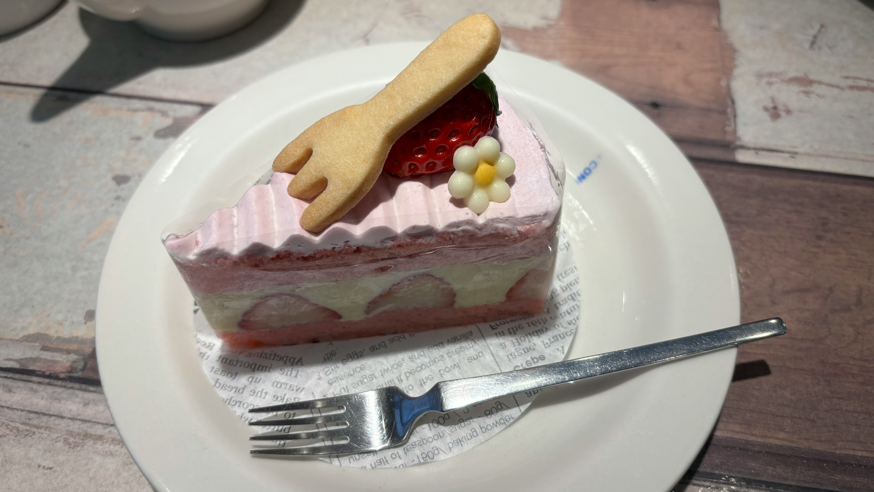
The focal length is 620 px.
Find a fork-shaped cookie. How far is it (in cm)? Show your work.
Position in the image: (381, 123)
Edge pixels: (299, 198), (493, 21)
Span in the image = √((493 - 299)² + (198 - 21)²) = 263 px
Actual span ≈ 6.3 cm
Depth = focal length · actual span / span in the image = 620 · 6.3 / 263 = 14.9 cm
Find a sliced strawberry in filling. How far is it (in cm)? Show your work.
Position in the image: (284, 313)
Edge pixels: (240, 319), (337, 313)
Span in the image = √((337 - 240)² + (319 - 313)²) = 97 px
Actual span ≈ 2.8 cm
Depth = focal length · actual span / span in the image = 620 · 2.8 / 97 = 17.9 cm
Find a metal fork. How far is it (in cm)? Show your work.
Position in the image: (402, 410)
Edge pixels: (253, 449), (782, 322)
Span in the image = √((782 - 253)² + (449 - 322)²) = 544 px
Actual span ≈ 14.4 cm
Depth = focal length · actual span / span in the image = 620 · 14.4 / 544 = 16.4 cm
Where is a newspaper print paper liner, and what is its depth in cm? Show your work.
Position in the image: (401, 372)
Edge pixels: (220, 396), (569, 346)
Span in the image = √((569 - 220)² + (396 - 346)²) = 353 px
Actual span ≈ 10.3 cm
Depth = focal length · actual span / span in the image = 620 · 10.3 / 353 = 18.1 cm
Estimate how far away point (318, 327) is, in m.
0.185
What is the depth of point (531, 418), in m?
0.170
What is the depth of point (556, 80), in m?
0.215
